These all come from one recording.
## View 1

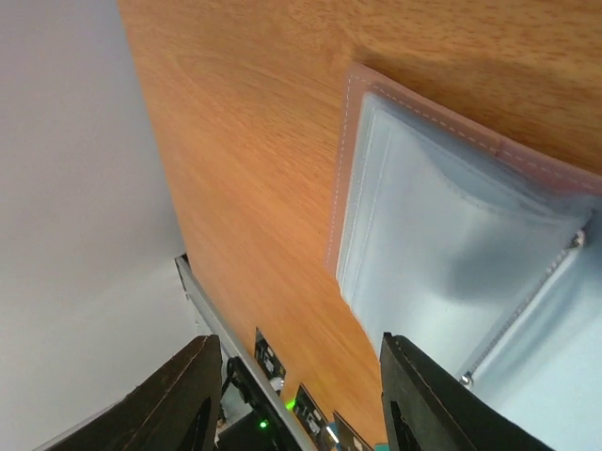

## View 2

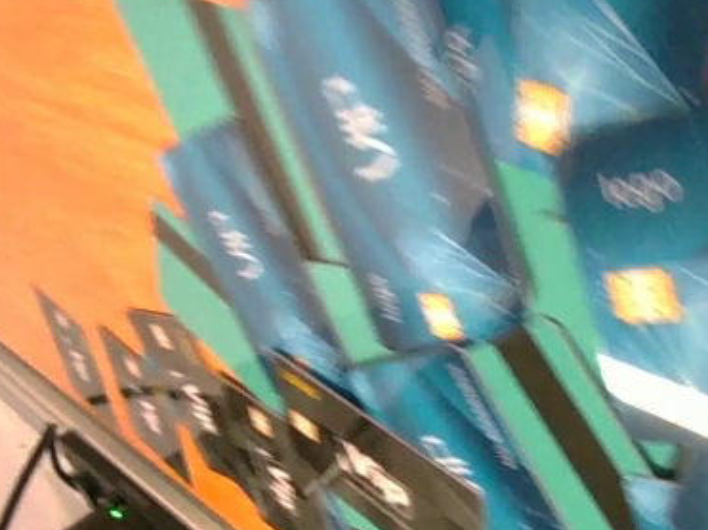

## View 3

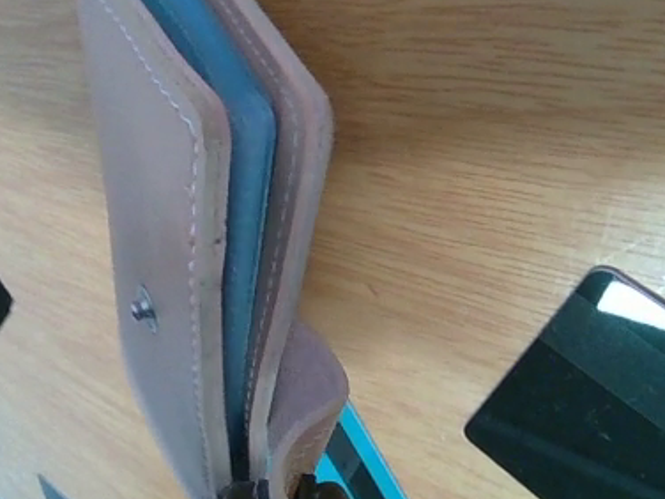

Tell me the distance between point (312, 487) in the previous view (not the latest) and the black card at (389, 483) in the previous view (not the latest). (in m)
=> Somewhere around 0.057 m.
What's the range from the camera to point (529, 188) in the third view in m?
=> About 0.107 m from the camera.
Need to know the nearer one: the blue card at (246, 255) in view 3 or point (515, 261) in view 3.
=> The blue card at (246, 255) in view 3, I think.
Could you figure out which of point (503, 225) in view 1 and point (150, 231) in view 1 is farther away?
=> Point (150, 231) in view 1 sits farther back.
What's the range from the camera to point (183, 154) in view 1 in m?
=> Around 0.348 m.
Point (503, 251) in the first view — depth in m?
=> 0.095 m, roughly.
